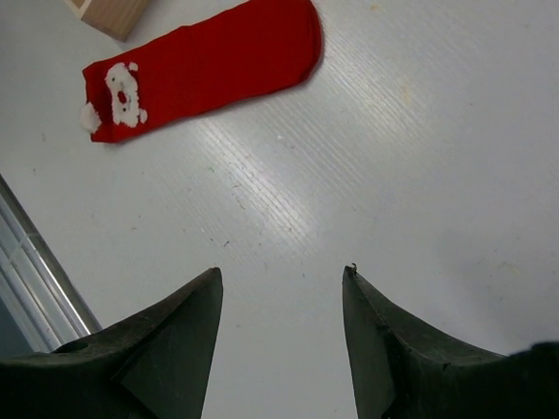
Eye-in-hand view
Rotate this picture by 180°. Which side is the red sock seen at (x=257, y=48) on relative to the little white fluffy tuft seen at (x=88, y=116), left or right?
left
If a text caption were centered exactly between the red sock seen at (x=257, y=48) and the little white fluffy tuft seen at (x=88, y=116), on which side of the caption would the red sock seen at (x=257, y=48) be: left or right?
right
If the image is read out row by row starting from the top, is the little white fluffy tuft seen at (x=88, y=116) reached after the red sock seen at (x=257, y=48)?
yes
